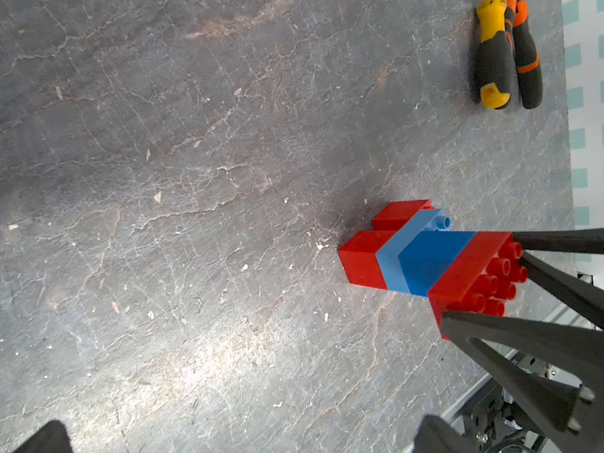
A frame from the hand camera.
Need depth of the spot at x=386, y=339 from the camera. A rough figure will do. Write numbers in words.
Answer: three hundred forty-eight millimetres
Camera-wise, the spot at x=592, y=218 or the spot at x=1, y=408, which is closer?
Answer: the spot at x=1, y=408
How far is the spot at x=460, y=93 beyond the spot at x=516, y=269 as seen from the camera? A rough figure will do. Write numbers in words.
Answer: one hundred ninety-one millimetres
